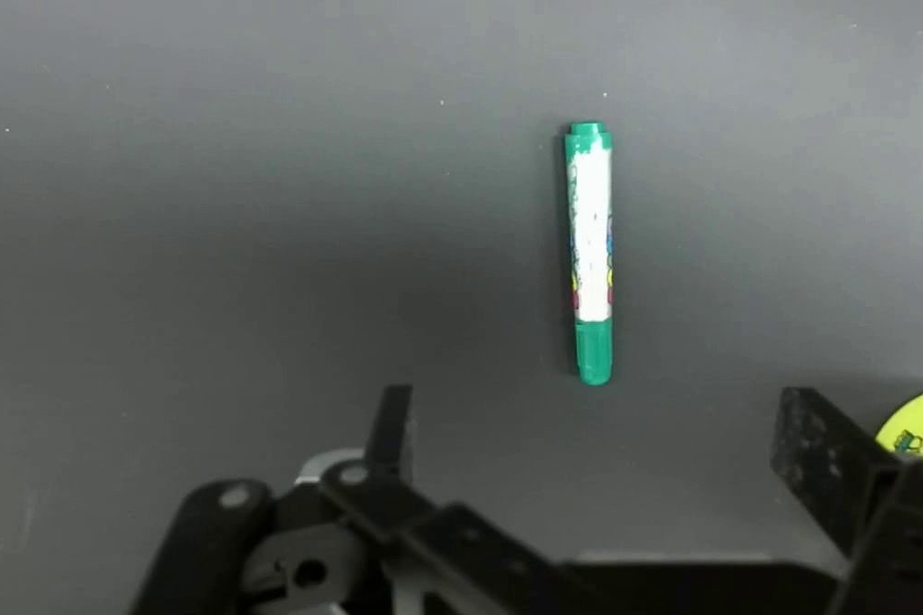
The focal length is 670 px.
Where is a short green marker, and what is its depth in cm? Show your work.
Position in the image: (586, 140)
Edges: (588, 122), (591, 384)
Size in pixels = √((591 − 588)² + (384 − 122)²) = 262 px
True size ≈ 11.9 cm
Depth = focal length × true size / size in pixels = 670 × 11.9 / 262 = 30.4 cm
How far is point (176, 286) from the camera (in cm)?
31.6
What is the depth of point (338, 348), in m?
0.326
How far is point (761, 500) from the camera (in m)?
0.355
